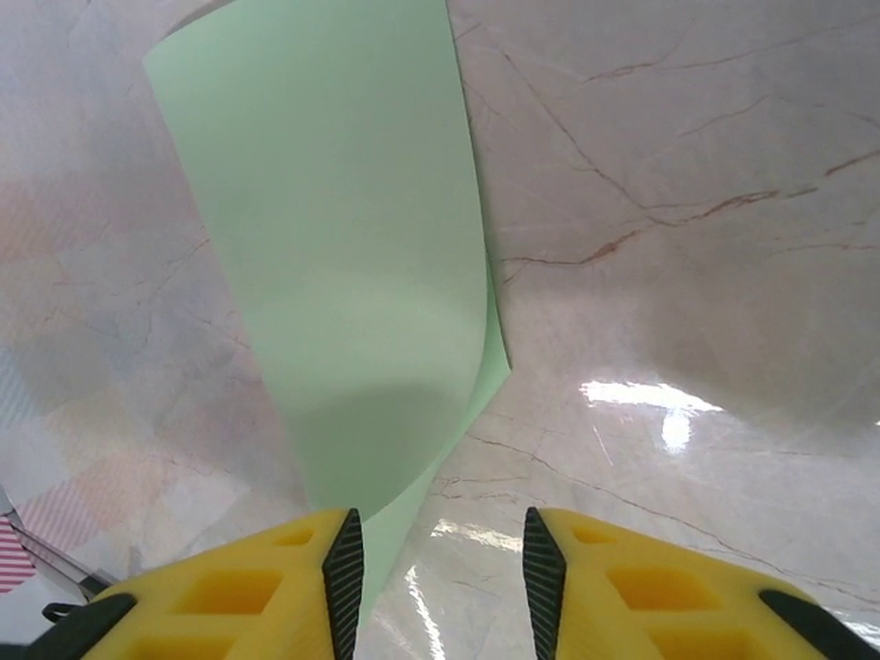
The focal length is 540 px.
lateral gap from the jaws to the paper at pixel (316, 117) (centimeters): left: 3.1
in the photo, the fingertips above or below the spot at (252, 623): above
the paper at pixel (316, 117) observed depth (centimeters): 13.3
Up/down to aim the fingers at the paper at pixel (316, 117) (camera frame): up
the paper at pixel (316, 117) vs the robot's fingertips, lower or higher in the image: higher
